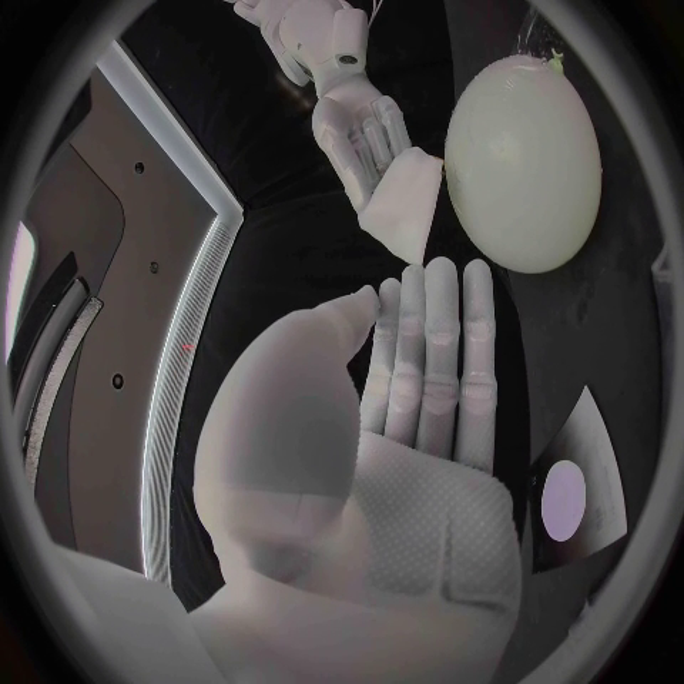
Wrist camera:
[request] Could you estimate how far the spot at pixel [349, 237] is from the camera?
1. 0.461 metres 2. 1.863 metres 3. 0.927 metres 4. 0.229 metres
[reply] 3
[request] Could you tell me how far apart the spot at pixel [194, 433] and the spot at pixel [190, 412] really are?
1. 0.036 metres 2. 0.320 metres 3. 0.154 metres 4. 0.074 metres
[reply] 3
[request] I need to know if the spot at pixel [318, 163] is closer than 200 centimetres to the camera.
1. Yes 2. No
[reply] 1
